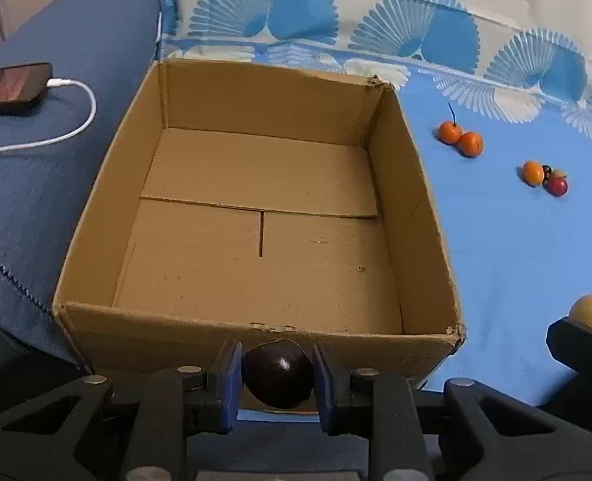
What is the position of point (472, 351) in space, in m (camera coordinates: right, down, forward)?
(0.182, 0.113, 0.414)

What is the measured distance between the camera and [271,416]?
1.132 feet

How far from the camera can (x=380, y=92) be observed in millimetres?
498

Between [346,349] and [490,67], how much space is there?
0.769m

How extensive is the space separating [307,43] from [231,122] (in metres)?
0.328

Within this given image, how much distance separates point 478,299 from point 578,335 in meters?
0.337

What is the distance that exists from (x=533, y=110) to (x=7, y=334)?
92.2 cm

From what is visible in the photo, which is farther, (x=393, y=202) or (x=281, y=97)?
(x=281, y=97)

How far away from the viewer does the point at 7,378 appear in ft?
0.894

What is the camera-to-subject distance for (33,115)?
34.1 centimetres

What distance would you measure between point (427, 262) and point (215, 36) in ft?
1.969

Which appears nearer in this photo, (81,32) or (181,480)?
(181,480)

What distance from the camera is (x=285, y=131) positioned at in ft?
1.792

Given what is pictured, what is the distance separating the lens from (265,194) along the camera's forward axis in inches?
19.14

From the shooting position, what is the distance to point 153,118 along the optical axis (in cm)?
47.9

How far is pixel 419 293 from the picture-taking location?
0.363m

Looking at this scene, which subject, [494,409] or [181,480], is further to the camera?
[494,409]

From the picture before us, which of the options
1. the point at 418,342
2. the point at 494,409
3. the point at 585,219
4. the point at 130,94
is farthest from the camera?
the point at 585,219

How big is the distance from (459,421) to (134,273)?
0.362m

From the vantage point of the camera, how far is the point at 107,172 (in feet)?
1.125

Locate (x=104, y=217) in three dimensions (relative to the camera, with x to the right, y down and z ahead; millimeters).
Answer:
(-161, -20, 343)

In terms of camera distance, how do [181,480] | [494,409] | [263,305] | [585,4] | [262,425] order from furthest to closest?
[585,4]
[263,305]
[262,425]
[494,409]
[181,480]

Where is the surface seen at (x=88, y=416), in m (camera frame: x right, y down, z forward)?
(-0.041, 0.035, 0.075)
